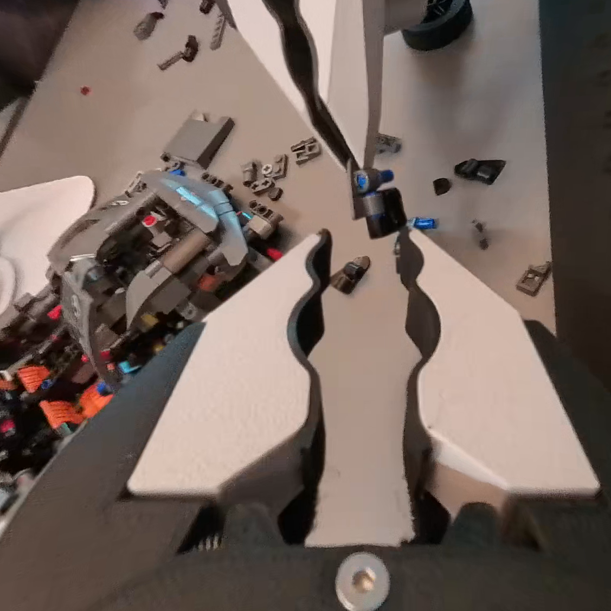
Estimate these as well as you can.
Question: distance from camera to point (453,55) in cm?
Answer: 23.3

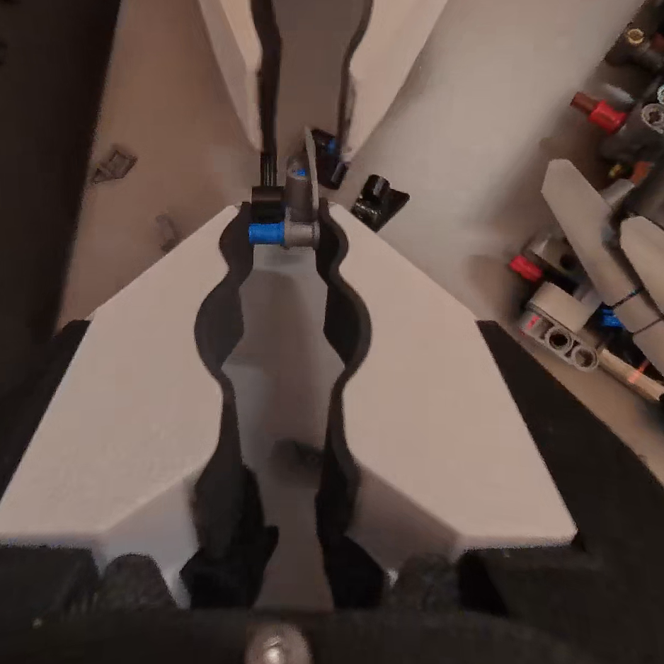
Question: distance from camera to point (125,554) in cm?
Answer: 6.2

